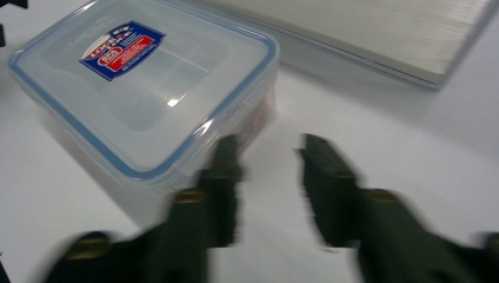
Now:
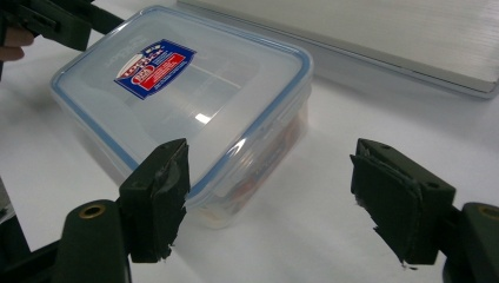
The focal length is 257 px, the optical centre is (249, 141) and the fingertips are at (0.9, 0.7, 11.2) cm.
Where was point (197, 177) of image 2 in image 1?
[164, 156]
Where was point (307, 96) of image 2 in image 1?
[273, 81]
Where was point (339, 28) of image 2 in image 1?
[309, 19]
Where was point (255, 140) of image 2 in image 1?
[222, 122]
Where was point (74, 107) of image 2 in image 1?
[36, 88]
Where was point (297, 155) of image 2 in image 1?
[265, 138]
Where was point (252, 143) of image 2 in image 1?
[218, 124]
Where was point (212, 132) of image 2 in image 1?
[179, 114]
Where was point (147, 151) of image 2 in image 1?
[114, 132]
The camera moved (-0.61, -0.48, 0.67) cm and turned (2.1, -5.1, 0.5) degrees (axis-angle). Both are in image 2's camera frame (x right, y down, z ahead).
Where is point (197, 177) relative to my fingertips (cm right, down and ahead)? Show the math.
Match in image 1: (164, 156)
Lens distortion: small
Without the rotation = (164, 156) rotated by (-2.1, 5.1, -0.5) degrees = (189, 166)
Disparity in y = 166 - 177 = -11 px
Pixels from centre = 166 - 141 = 25 px
Depth = (focal length × move down - pixels from centre × move ahead) / disparity = (257 × (-0.48) - 25 × 0.67) / (-11) = (-123.36 - 16.75) / (-11) = -140.11 / (-11) = 12.7 cm
Right of the camera = (x - centre x) × depth / focal length = (197 - 249) × 12.7 / 257 = -2.6 cm
Down from the camera = (y - centre y) × depth / focal length = (177 - 141) × 12.7 / 257 = 1.8 cm
From the fingertips = (right, down, depth) - fingertips = (-2.6, 1.8, 12.7) - (0.9, 0.7, 11.2) = (-3.5, 1.1, 1.5) cm
Would the fingertips close on that exact spot? maybe
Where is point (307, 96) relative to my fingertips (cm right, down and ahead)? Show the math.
Match in image 1: (273, 81)
Lens distortion: small, but there's too little parallax to triangulate reliably
Estimated depth ≈ 15.8 cm
Right of the camera = (x - centre x) × depth / focal length = (307 - 249) × 15.8 / 257 = 3.6 cm
Down from the camera = (y - centre y) × depth / focal length = (96 - 141) × 15.8 / 257 = -2.8 cm
From the fingertips = (right, down, depth) - fingertips = (3.6, -2.8, 15.8) - (0.9, 0.7, 11.2) = (2.7, -3.5, 4.6) cm
Would the fingertips close on that exact spot? no
